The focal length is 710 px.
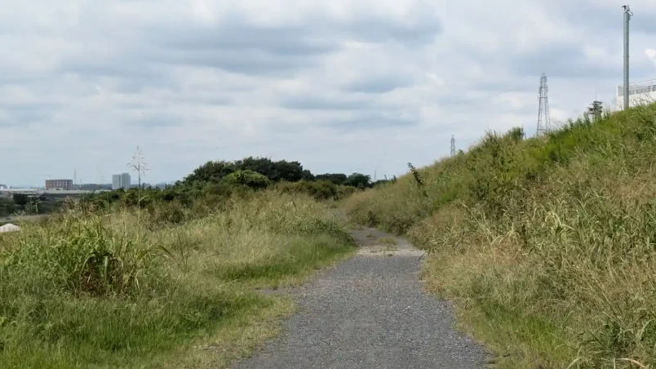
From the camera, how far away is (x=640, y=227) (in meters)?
8.04

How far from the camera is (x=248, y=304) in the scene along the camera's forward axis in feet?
31.7

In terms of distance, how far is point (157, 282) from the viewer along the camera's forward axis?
28.6ft

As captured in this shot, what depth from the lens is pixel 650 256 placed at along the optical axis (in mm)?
7311

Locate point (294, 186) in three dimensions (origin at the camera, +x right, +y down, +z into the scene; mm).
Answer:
(-1864, 118, 39923)

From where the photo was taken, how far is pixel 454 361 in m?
6.53

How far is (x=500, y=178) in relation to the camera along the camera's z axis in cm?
1737

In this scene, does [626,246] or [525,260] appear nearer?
[626,246]

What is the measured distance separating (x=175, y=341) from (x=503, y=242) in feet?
18.4

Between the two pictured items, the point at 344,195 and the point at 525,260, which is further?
the point at 344,195

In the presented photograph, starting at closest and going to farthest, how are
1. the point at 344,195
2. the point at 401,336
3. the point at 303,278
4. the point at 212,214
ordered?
the point at 401,336
the point at 303,278
the point at 212,214
the point at 344,195

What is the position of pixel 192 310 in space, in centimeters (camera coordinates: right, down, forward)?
(-162, 150, 842)

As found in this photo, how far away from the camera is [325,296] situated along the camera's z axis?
10854mm

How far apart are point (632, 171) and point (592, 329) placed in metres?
7.43

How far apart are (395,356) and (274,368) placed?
1204 millimetres

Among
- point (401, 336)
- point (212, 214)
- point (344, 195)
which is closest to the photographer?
point (401, 336)

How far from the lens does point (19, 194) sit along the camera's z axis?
11.0 m

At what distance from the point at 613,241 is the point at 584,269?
0.79 m

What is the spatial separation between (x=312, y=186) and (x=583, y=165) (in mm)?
31778

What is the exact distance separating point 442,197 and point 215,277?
1256 cm

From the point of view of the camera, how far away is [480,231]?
41.1 feet

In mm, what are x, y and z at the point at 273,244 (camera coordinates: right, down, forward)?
(-1227, 1358, 15992)

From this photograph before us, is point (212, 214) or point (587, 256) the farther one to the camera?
point (212, 214)
